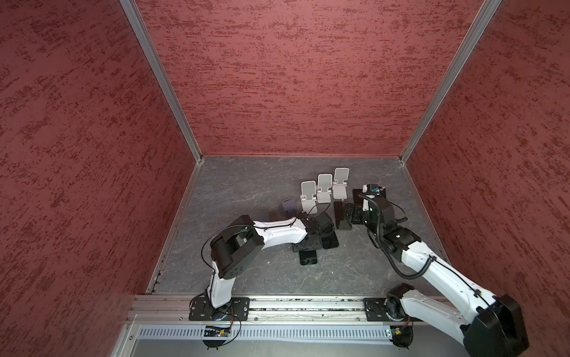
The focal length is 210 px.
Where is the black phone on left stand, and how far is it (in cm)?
(337, 217), 98.0 cm
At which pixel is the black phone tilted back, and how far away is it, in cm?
(334, 242), 90.4 cm
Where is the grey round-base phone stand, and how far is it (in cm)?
(288, 206), 95.5 cm
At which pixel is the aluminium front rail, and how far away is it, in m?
(153, 308), 0.766 m
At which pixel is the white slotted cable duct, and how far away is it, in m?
(356, 332), 0.718 m
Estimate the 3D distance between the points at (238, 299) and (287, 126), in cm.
79.0
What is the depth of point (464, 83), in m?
0.845
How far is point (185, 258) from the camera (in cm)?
87.2
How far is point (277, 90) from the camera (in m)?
0.945
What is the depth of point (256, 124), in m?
1.086
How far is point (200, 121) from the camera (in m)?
1.088
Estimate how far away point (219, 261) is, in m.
0.498
